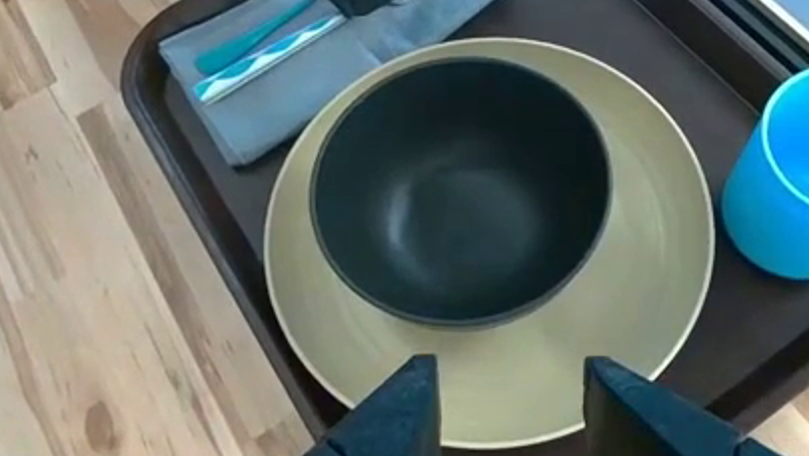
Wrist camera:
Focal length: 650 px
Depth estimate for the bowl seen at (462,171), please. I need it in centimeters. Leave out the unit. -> 38.1
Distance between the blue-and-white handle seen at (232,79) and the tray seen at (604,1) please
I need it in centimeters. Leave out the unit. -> 26.4
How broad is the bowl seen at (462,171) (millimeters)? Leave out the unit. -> 149
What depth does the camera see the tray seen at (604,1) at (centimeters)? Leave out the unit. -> 45.7
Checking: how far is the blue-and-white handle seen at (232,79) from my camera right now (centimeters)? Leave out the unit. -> 44.1
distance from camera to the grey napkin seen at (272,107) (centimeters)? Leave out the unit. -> 43.6
